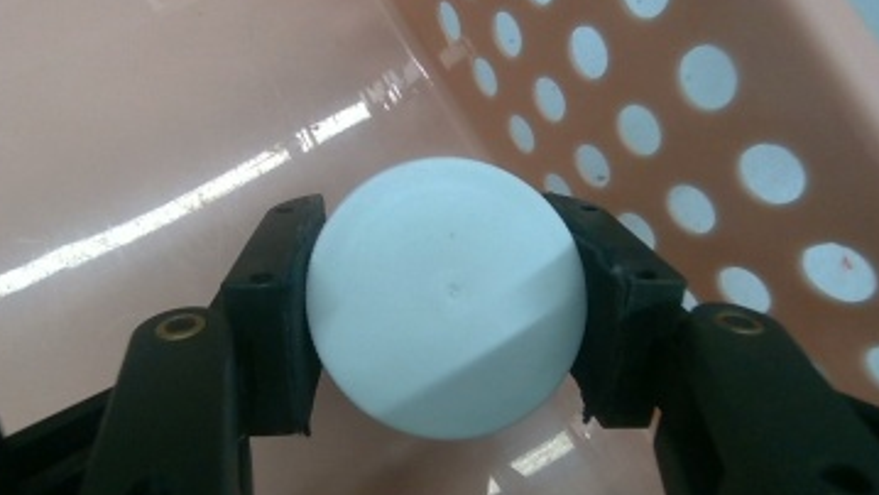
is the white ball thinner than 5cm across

Yes

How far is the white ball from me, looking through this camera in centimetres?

Approximately 6.9cm

